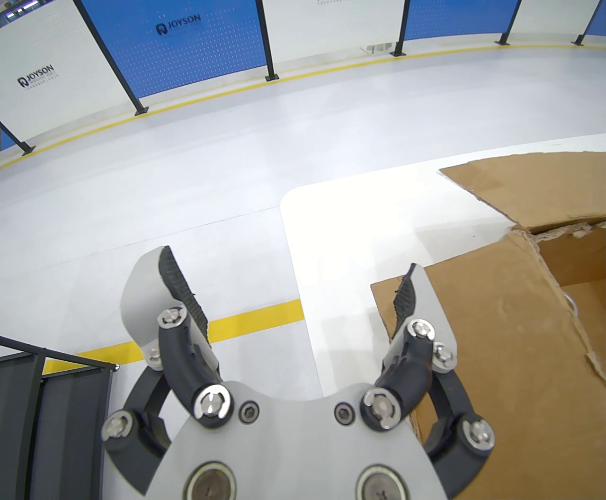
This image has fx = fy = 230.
1. How much more remote from the camera is point <49, 322> than point <338, 378>? Tell me briefly.
Point <49, 322> sits deeper in the scene than point <338, 378>, by 0.82 meters.
2. How much more remote from the camera is point <291, 65> than point <302, 247>? Tell me briefly.
Point <291, 65> sits deeper in the scene than point <302, 247>, by 1.85 meters.
3. How much more remote from the camera is point <490, 71> than point <283, 167>? Tell me briefly.
Point <490, 71> sits deeper in the scene than point <283, 167>, by 0.45 meters.
4. I want to know how far point <333, 123> is from the camera. Tell me briefly.
Point <333, 123> appears at a camera distance of 1.71 meters.
5. Judging from the image, how far is point <283, 167> from point <333, 123>? Tell me briefly.
The distance of point <283, 167> from point <333, 123> is about 0.60 meters.
6. Give an estimate of the distance between point <338, 378> and point <490, 71>. Tell me briefly.
The direct distance between point <338, 378> and point <490, 71> works out to 3.13 meters.
